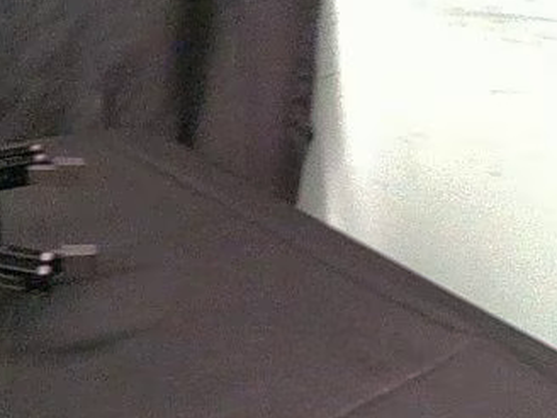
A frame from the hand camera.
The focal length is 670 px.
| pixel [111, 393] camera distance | 0.392 m |
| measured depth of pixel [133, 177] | 0.721 m |
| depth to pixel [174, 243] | 0.582 m |
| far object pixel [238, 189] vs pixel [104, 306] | Pixel [238, 189] |
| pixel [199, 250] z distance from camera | 0.572 m |
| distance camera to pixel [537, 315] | 0.780 m |
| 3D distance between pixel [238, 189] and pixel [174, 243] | 0.136 m |
